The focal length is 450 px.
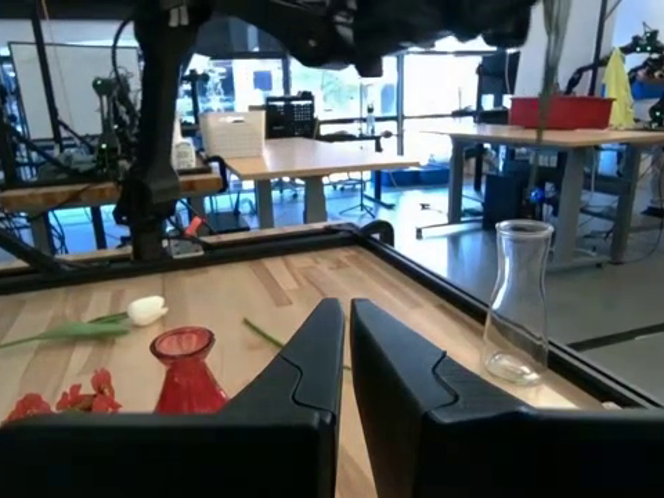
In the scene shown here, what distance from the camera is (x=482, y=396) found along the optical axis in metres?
0.063

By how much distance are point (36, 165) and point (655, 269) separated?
350.1 centimetres

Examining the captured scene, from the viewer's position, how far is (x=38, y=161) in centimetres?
176.9

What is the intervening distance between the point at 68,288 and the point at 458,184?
3.465 metres

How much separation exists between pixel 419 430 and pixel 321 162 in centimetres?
189.8

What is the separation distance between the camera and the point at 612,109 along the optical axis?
305.2 cm

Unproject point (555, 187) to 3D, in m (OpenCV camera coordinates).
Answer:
(1.614, -0.448, 3.298)

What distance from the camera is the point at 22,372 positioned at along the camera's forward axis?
1.453 ft

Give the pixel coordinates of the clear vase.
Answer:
[519, 300]

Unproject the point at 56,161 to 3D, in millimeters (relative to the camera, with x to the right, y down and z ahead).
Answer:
(-1047, -334, 1640)

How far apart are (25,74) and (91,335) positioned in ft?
15.122

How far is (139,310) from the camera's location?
53.3 centimetres

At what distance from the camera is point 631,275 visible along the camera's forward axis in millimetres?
2861

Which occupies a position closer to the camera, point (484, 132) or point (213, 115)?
point (213, 115)

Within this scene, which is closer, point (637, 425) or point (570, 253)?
point (637, 425)

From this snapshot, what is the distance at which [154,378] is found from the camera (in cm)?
43.2

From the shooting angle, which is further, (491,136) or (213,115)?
(491,136)

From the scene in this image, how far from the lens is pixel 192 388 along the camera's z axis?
11.65 inches
